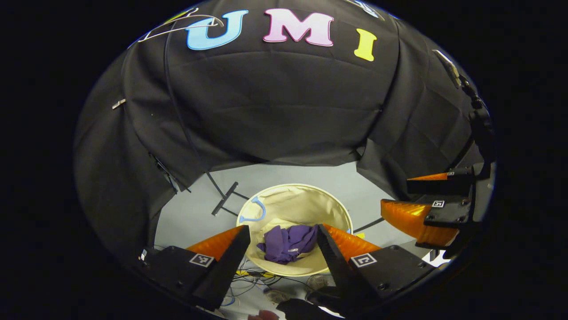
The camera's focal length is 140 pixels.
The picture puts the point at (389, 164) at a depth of 92 centimetres.
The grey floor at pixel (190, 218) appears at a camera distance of 78 centimetres.
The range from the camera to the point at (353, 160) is 110 centimetres.
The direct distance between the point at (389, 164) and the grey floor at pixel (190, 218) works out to 159 centimetres.
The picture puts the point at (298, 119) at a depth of 76 centimetres.
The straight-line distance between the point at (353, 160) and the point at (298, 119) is 66 centimetres.
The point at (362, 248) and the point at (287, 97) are 71 centimetres apart.
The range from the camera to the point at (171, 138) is 69 centimetres.
